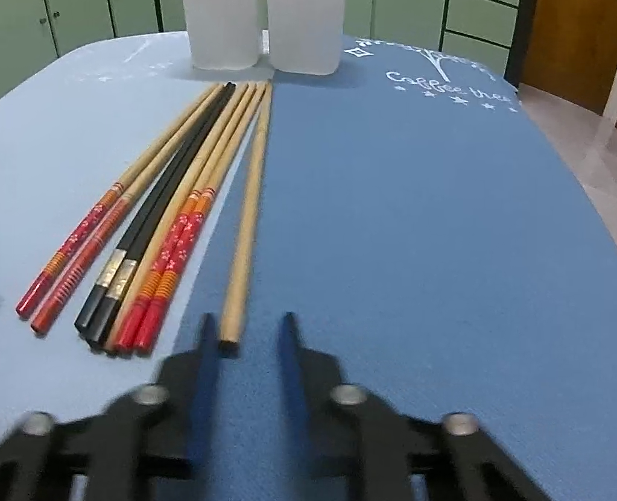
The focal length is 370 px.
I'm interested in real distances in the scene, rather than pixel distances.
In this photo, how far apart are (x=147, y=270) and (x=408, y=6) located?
192.7 cm

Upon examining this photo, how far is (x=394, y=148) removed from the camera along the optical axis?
0.734 feet

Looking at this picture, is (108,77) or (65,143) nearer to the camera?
(65,143)

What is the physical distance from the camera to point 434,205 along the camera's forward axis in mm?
188

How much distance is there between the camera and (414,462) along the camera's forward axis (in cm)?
6.3

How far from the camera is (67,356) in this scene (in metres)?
0.112

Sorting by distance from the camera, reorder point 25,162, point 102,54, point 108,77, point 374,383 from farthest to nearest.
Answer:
point 102,54, point 108,77, point 25,162, point 374,383

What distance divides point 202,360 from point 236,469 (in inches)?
1.53

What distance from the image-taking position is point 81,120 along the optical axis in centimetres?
23.9

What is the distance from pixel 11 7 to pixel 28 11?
9.2cm

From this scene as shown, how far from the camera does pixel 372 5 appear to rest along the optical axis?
5.125 ft

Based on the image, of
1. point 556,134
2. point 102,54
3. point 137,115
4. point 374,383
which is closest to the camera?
point 374,383

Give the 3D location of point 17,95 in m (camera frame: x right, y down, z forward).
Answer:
(-0.318, -0.174, 0.290)

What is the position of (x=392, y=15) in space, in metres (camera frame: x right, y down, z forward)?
(0.473, -1.170, 1.575)

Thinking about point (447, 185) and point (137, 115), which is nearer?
point (447, 185)

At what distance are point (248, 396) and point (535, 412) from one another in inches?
4.27

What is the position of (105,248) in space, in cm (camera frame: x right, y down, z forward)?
(-9.2, 0.0, 15.1)

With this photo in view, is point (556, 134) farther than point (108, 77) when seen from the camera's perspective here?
Yes

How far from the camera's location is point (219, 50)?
295mm

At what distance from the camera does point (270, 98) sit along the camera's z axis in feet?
0.856

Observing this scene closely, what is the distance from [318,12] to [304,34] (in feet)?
0.078

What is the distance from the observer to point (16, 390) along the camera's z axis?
0.320 ft

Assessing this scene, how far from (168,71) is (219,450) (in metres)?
0.329
